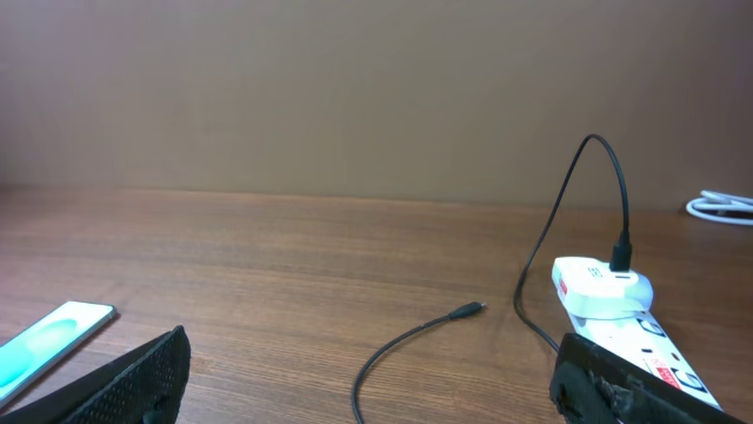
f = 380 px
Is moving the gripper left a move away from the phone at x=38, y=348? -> no
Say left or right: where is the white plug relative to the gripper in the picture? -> right
